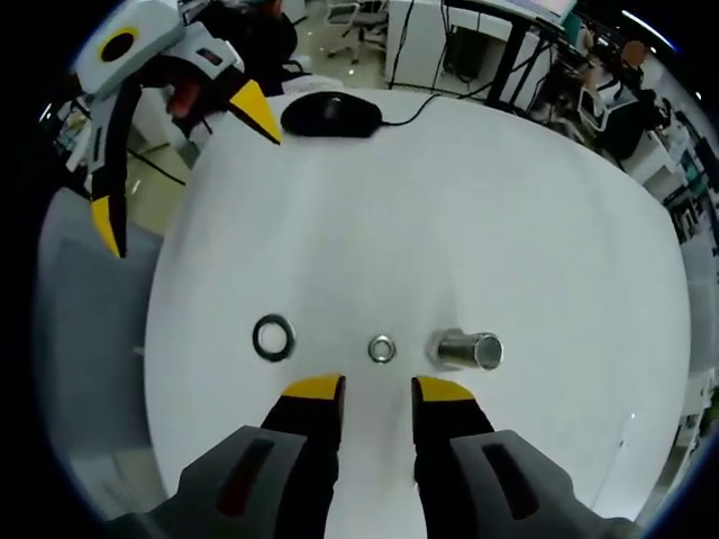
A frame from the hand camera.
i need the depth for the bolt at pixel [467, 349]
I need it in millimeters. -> About 106 mm
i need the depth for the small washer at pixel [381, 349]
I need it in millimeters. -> About 162 mm
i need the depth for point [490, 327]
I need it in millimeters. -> About 165 mm
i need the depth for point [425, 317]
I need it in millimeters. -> About 168 mm
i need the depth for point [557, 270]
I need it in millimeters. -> About 178 mm
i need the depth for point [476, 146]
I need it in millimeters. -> About 219 mm
